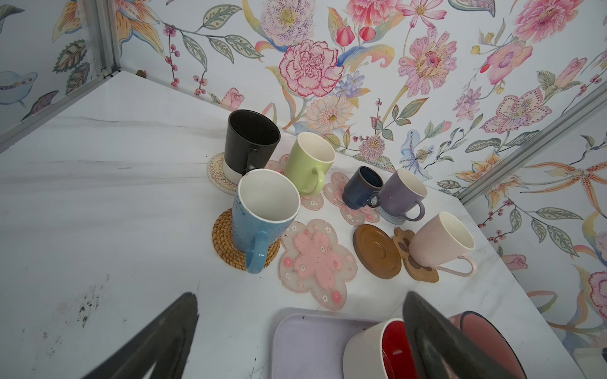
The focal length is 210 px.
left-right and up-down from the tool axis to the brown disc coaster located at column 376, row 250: 16.0 cm right, 22.2 cm down.
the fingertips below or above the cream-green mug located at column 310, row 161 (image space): Below.
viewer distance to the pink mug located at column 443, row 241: 40.6 cm.
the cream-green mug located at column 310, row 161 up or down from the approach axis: Down.
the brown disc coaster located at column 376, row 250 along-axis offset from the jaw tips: 27.1 cm.
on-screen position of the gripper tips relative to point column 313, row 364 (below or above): Above.
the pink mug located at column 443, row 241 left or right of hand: Right.
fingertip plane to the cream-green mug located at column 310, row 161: 29.1 cm.
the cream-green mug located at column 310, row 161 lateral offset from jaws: 2.3 cm right.
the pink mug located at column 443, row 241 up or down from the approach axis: Down.
